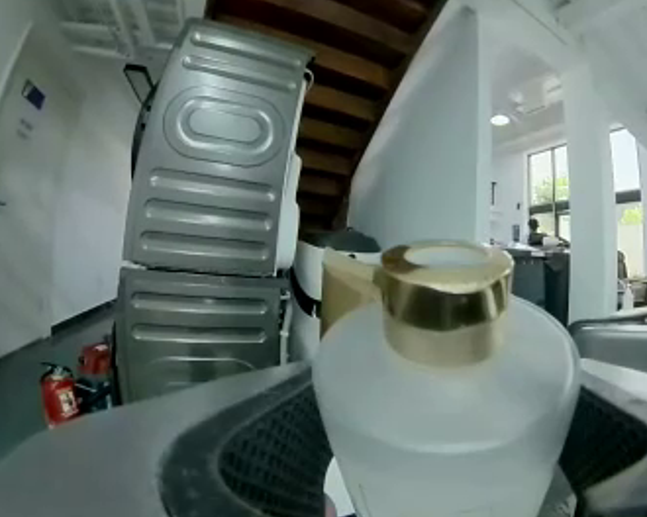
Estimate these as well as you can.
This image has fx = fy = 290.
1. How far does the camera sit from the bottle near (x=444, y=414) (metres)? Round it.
about 0.06 metres
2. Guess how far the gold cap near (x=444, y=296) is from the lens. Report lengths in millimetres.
about 57 millimetres
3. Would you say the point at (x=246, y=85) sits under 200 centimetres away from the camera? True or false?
true
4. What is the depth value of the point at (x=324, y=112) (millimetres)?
about 2003 millimetres
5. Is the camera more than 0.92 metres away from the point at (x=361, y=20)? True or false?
true
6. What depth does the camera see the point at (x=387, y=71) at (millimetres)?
about 1714 millimetres
